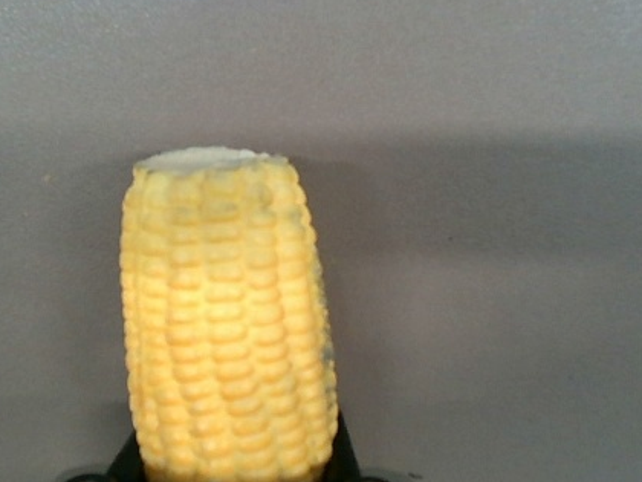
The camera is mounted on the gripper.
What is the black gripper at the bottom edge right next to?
The lower end of the corn
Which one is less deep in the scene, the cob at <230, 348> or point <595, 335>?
the cob at <230, 348>
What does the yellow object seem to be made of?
Plastic or foam, like a toy
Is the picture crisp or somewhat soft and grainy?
Somewhat soft and grainy
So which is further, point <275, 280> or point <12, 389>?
point <12, 389>
